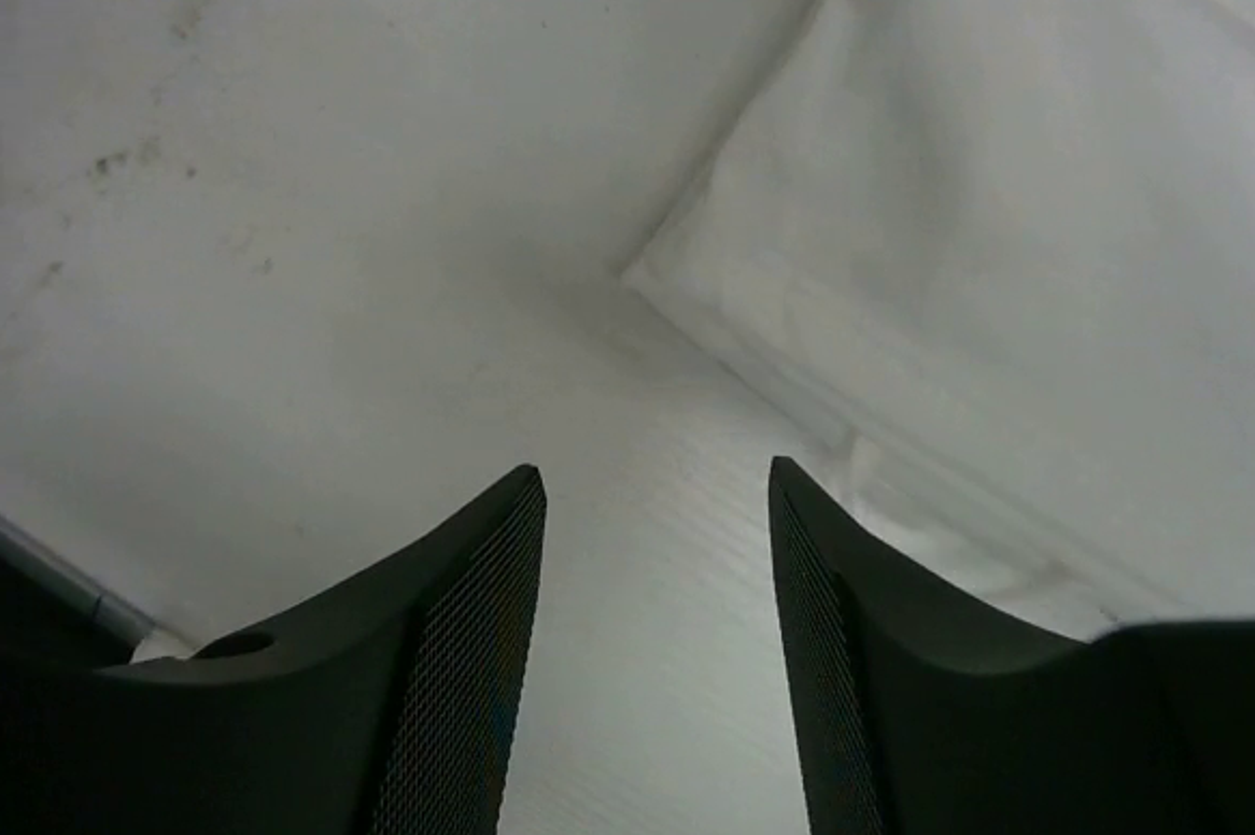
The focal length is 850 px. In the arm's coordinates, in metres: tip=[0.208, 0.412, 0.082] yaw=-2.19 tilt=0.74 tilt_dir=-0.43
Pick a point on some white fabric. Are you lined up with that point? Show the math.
White fabric: at (1030, 229)
Going straight down, the gripper lands at: (705, 414)
Gap right in the picture ≈ 0.074 m
Gap up in the picture ≈ 0.043 m
Picture right, in the arm's axes = (cos(yaw), sin(yaw)) = (cos(-2.19), sin(-2.19)) = (-0.580, -0.814)
Picture up, in the arm's axes = (-sin(yaw), cos(yaw)) = (0.814, -0.580)
Move = gap right · picture right + gap up · picture up = 0.074 · (-0.580, -0.814) + 0.043 · (0.814, -0.580) = (-0.008, -0.085) m
New position = tip + move = (0.208, 0.412) + (-0.008, -0.085) = (0.200, 0.327) m
Distance to move = √((-0.008)² + (-0.085)²) = 0.085 m
Lined up (within 0.02 m)? 0.085 ≥ 0.02, so no
